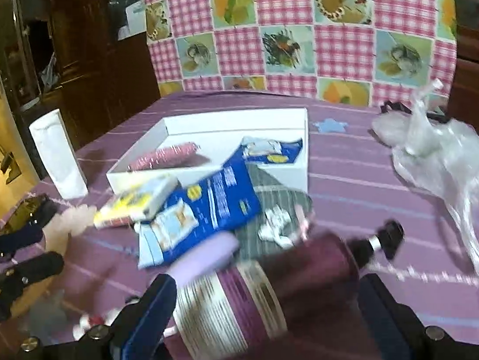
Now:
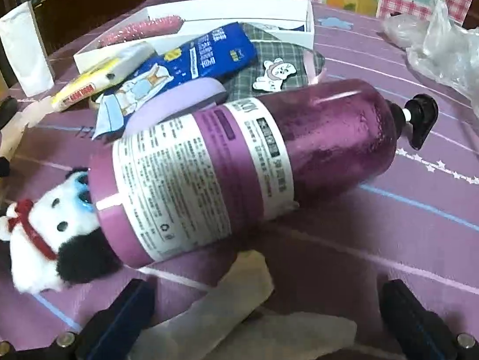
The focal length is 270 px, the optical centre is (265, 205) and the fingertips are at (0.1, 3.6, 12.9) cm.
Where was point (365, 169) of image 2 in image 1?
[337, 298]
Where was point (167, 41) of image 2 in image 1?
[187, 174]
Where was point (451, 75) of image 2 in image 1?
[428, 177]
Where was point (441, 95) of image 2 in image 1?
[421, 194]
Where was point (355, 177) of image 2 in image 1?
[330, 305]
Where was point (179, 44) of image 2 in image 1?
[198, 178]
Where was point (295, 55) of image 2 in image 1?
[289, 201]
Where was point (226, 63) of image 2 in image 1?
[237, 215]
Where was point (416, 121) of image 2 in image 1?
[386, 244]
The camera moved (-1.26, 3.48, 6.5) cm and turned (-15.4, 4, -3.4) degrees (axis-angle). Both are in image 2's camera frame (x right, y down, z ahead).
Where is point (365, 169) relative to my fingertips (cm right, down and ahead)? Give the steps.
In image 1: (337, 298)
Lens distortion: too large to triangulate
Depth by eye: about 11.5 cm
Right of the camera: about 4.5 cm
Down from the camera: about -1.7 cm
Offset = (right, down, depth) - fingertips = (4.5, -1.7, 11.5) - (0.1, 3.6, 12.9) = (4.4, -5.3, -1.4) cm
Would the fingertips close on that exact spot? no
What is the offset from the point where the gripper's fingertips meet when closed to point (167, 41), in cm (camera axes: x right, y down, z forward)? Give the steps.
In image 1: (187, 174)
Lens distortion: too large to triangulate
Depth by eye: about 20.9 cm
Right of the camera: about -9.3 cm
Down from the camera: about -15.5 cm
Offset = (right, down, depth) - fingertips = (-9.3, -15.5, 20.9) - (0.1, 3.6, 12.9) = (-9.4, -19.1, 8.0) cm
Would the fingertips close on that exact spot? no
